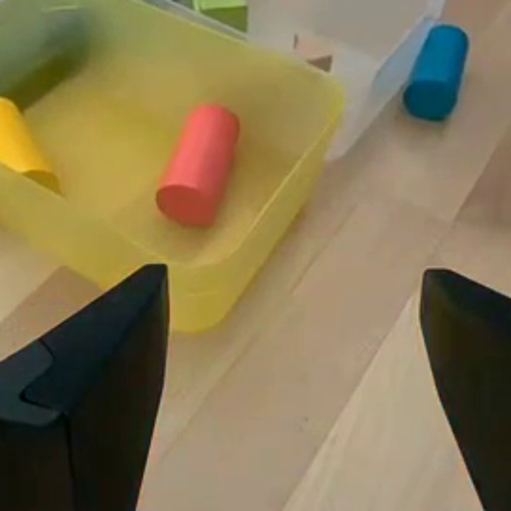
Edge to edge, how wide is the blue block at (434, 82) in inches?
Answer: Side to side, the width of the blue block at (434, 82) is about 1.1 inches.
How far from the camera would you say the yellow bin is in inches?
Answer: The distance between the lens and the yellow bin is 14.1 inches.
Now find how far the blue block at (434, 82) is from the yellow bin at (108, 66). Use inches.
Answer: The 3D distance between the yellow bin at (108, 66) and the blue block at (434, 82) comes to 7.4 inches.
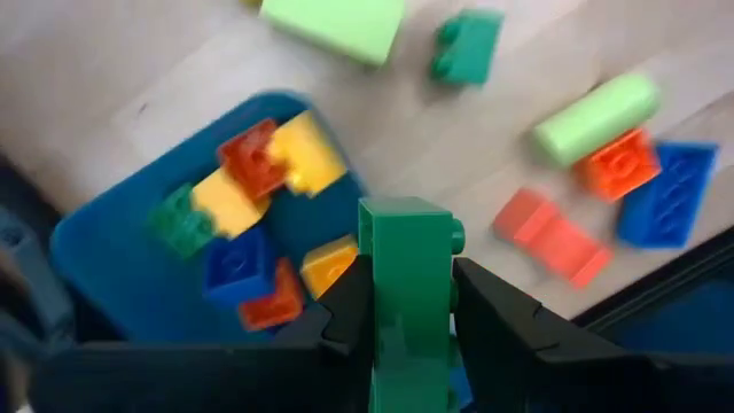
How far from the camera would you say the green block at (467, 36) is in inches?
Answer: The distance between the lens and the green block at (467, 36) is 6.8 inches.
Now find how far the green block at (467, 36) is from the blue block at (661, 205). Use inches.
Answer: The 3D distance between the blue block at (661, 205) and the green block at (467, 36) comes to 6.2 inches.
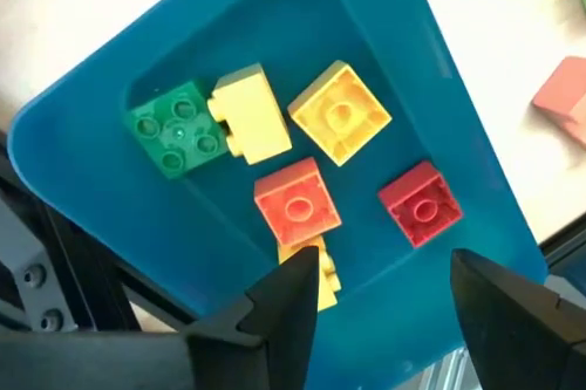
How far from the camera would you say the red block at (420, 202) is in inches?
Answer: The distance between the lens and the red block at (420, 202) is 7.5 inches.
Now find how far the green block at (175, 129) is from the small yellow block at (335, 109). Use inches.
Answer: The 3D distance between the small yellow block at (335, 109) and the green block at (175, 129) comes to 2.6 inches.
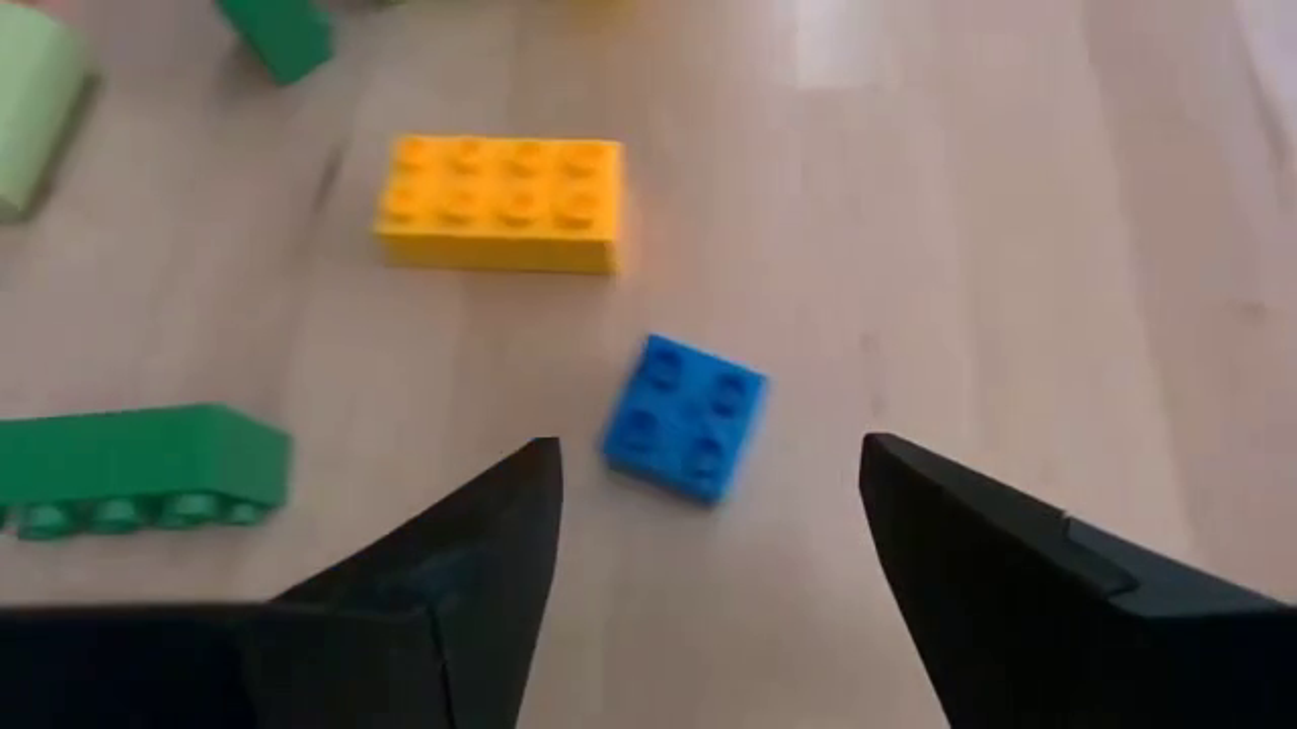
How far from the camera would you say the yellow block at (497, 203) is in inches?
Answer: The distance between the lens and the yellow block at (497, 203) is 6.8 inches.
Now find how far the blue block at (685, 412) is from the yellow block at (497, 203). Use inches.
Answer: The 3D distance between the yellow block at (497, 203) and the blue block at (685, 412) comes to 2.9 inches.
